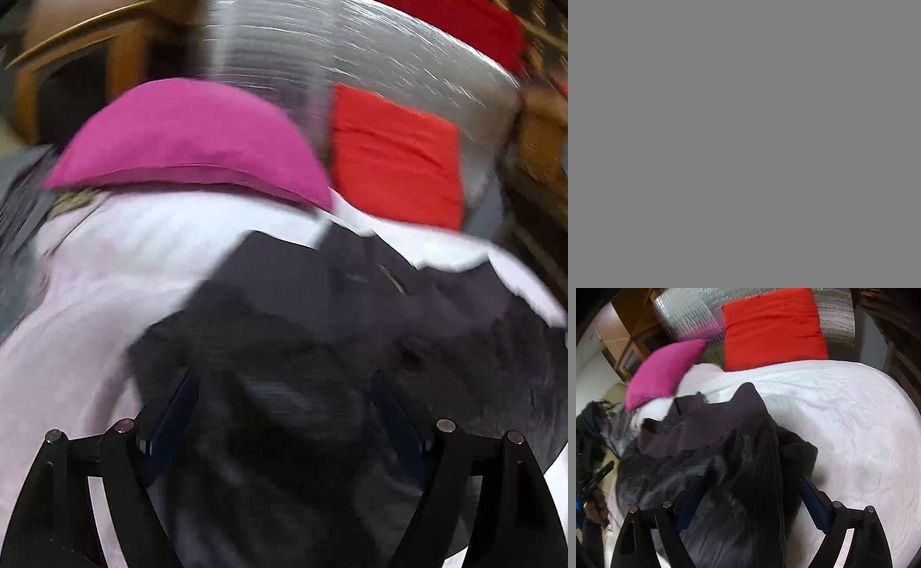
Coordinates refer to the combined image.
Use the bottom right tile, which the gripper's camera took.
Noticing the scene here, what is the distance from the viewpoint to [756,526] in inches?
3.57

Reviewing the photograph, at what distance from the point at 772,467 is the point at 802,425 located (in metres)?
0.106

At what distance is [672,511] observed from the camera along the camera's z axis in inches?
2.42

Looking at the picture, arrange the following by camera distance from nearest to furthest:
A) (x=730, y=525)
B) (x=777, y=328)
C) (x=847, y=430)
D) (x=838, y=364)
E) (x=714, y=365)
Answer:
(x=730, y=525)
(x=847, y=430)
(x=838, y=364)
(x=777, y=328)
(x=714, y=365)

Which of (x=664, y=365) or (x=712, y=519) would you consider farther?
(x=664, y=365)

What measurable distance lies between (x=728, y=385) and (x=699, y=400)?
0.297 ft

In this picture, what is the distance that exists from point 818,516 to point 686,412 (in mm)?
345

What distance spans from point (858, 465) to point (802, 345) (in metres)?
0.378

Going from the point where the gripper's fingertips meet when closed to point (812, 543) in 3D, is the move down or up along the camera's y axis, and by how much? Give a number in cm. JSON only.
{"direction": "down", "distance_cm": 8.4}

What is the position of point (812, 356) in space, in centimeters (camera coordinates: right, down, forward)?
(19.4, -26.0, 32.5)

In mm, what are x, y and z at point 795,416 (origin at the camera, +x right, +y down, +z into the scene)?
(74, -37, 210)

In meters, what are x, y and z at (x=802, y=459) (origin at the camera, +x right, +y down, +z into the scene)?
(0.058, 0.023, 0.139)

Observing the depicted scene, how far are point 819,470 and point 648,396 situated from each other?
513 millimetres

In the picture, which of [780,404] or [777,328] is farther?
[777,328]

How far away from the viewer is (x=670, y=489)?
126 millimetres

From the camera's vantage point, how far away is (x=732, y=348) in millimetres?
405

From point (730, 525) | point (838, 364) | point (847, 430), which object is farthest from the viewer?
point (838, 364)

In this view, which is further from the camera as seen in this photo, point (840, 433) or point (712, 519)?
point (840, 433)

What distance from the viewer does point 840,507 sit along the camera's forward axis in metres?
0.061

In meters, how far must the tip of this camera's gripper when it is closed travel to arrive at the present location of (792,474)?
0.041

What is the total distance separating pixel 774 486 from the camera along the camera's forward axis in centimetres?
11.3

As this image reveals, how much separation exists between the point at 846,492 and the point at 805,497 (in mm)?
82

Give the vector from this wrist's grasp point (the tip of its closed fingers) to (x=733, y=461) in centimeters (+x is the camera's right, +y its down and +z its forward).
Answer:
(-1.9, -1.3, 0.6)

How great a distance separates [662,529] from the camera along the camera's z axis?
0.045 meters

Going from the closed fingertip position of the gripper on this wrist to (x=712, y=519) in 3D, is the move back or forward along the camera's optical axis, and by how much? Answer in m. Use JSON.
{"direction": "back", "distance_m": 0.028}

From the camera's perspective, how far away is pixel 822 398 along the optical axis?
0.215m

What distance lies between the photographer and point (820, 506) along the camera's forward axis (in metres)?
0.069
